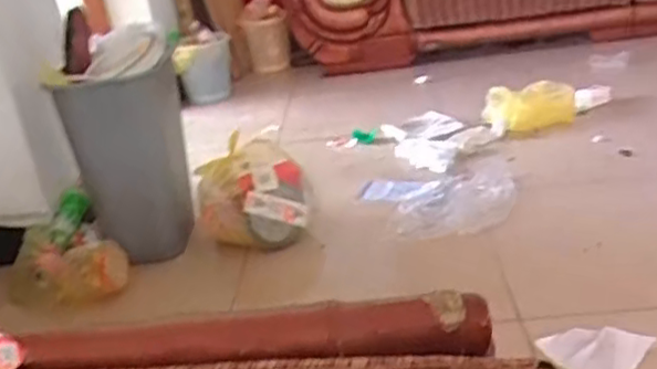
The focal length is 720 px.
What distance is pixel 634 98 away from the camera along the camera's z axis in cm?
215.3

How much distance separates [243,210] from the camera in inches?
66.98

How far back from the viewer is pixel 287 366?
0.703 meters

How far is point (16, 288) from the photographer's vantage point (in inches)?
63.04

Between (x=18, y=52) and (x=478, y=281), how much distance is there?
1.140m

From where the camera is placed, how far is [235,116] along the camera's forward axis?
2.310m

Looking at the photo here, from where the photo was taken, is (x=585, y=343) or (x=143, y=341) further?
(x=585, y=343)

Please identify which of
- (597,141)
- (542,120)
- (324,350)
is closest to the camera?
(324,350)

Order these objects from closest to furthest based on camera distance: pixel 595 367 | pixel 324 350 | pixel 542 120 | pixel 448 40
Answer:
pixel 324 350 < pixel 595 367 < pixel 542 120 < pixel 448 40

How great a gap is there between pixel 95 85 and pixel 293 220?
1.809 ft

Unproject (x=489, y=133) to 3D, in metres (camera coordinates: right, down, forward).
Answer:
(0.497, -0.159, 2.242)

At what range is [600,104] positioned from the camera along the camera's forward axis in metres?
2.248

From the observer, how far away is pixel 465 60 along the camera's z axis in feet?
8.638

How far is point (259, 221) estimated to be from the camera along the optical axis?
172.1cm

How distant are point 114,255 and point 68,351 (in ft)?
2.830

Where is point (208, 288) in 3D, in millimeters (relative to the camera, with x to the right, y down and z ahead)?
(-272, 237, 1625)

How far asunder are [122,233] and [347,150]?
0.713 m

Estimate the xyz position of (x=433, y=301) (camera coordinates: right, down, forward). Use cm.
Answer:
(11.0, 12.3, 76.3)

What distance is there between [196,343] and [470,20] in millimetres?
1892

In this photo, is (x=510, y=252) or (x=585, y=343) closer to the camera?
(x=585, y=343)

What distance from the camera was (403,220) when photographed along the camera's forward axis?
1.728 meters

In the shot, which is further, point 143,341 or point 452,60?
point 452,60

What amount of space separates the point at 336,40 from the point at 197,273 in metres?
1.382
